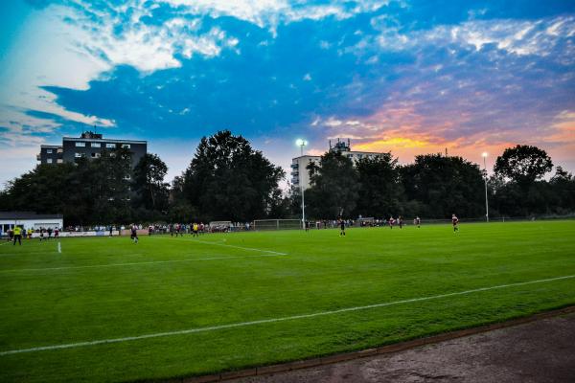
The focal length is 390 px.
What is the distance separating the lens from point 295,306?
905 centimetres

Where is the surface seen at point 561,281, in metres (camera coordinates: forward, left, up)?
(11.21, -7.88, -2.61)

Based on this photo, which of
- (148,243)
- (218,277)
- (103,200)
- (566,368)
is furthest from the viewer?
(103,200)

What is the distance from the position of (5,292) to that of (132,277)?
12.8ft

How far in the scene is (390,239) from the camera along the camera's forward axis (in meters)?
31.7

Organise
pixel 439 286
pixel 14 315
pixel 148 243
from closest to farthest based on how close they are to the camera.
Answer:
pixel 14 315
pixel 439 286
pixel 148 243

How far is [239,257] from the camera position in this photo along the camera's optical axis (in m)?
21.1

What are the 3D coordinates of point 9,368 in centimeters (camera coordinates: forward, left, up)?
(567, 406, -258)

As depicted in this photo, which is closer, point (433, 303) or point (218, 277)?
point (433, 303)

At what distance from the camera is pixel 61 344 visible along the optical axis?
6676 mm

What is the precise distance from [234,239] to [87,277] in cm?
2459

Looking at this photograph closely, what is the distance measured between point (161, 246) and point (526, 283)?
85.3ft

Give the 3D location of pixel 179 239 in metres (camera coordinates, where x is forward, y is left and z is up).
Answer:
(41.81, 11.59, -5.20)

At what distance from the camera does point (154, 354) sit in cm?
610

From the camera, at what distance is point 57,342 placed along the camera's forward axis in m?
6.78

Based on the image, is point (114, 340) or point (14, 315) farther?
point (14, 315)

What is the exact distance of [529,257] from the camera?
17.1m

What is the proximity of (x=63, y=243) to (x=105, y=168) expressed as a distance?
133 feet

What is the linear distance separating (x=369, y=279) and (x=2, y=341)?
9555 mm

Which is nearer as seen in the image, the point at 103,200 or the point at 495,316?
the point at 495,316

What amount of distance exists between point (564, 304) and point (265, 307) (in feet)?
21.8

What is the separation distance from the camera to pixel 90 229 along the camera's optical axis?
209ft

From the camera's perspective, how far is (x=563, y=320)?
25.1 feet
